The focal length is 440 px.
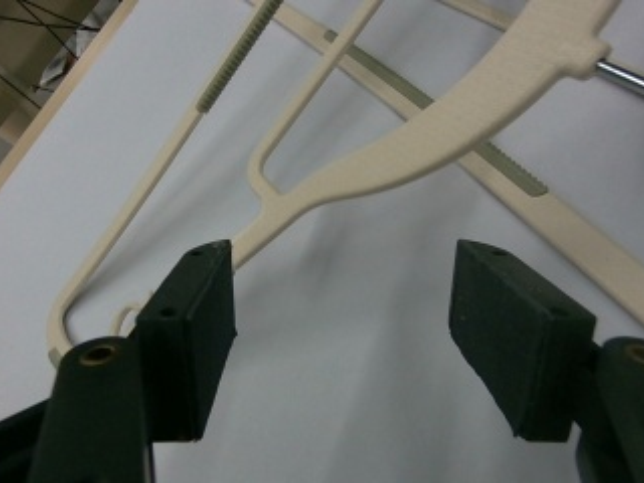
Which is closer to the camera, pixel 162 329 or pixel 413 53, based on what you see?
pixel 162 329

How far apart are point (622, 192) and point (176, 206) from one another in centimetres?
19.0

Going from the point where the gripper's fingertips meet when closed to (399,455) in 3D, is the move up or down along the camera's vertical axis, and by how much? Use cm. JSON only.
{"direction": "down", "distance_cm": 5.4}

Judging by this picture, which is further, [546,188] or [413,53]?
[413,53]

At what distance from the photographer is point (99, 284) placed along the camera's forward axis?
22.1 centimetres

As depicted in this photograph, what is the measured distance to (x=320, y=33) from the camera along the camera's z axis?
0.238 metres

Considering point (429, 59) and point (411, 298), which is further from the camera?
point (429, 59)

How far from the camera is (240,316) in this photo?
174mm

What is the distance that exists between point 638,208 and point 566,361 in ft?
0.278

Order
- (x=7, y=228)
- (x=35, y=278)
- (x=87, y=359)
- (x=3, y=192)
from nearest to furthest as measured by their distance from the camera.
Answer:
(x=87, y=359), (x=35, y=278), (x=7, y=228), (x=3, y=192)

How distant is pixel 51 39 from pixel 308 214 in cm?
164.2

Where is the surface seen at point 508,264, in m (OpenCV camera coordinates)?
(0.038, 0.005, 0.089)

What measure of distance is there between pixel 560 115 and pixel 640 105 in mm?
23

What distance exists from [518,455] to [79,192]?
275 mm

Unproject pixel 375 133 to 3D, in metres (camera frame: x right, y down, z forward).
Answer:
(0.023, -0.046, 0.188)

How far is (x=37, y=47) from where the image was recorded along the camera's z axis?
1.373 meters

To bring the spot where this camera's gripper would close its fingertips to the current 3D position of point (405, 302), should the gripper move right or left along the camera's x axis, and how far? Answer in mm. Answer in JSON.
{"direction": "right", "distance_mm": 22}

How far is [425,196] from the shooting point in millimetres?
163

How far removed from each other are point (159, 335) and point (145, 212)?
0.180 metres

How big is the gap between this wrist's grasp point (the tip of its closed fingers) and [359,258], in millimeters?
50

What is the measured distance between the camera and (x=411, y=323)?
143 mm

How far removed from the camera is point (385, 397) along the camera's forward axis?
136 mm

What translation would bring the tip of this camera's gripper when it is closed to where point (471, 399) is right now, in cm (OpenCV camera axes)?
(3.7, 3.7, 1.2)

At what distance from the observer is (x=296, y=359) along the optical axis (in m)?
0.154

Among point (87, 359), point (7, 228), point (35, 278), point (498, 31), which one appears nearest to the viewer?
point (87, 359)

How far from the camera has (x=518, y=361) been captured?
77mm

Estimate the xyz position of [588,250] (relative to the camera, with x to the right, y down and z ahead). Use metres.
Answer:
(0.078, 0.003, 0.129)
